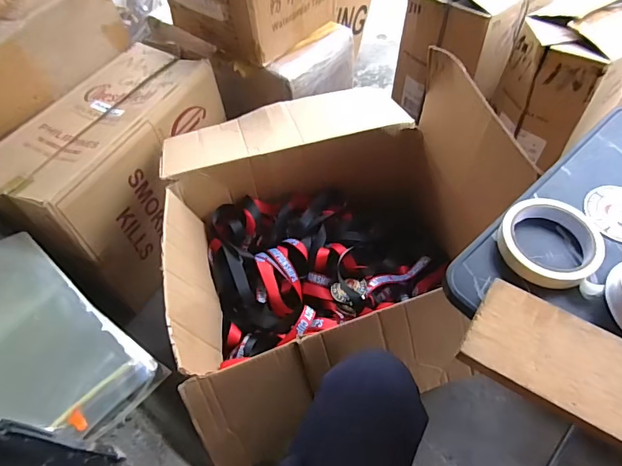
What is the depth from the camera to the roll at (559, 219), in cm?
43.8
